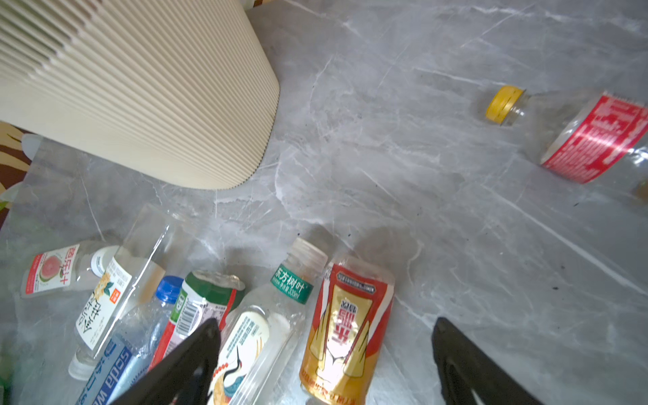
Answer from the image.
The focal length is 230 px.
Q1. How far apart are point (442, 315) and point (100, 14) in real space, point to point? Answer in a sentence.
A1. The segment joining point (442, 315) and point (100, 14) has a length of 32.3 cm.

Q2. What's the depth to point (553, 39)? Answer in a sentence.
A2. From the lens, point (553, 39) is about 25.1 cm away.

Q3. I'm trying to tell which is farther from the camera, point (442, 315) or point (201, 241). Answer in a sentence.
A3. Of point (442, 315) and point (201, 241), the more distant from the viewpoint is point (201, 241).

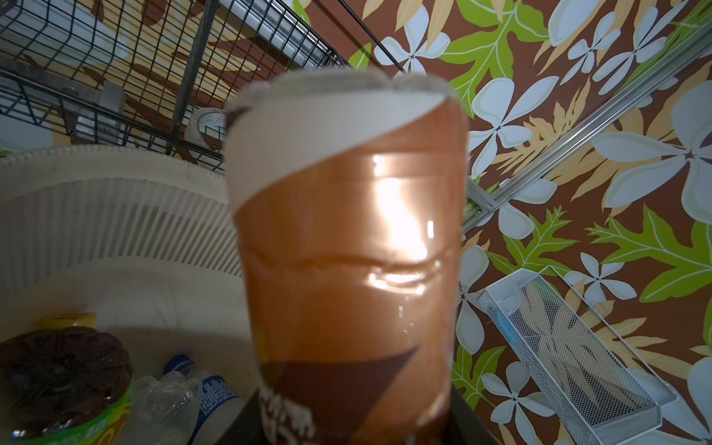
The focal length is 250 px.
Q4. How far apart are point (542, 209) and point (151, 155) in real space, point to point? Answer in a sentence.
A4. The segment joining point (542, 209) and point (151, 155) has a length of 74.4 cm.

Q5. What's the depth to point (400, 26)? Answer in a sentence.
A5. From the lens, point (400, 26) is about 30.4 cm away.

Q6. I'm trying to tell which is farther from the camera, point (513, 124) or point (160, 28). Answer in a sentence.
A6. Of point (513, 124) and point (160, 28), the more distant from the viewpoint is point (513, 124).

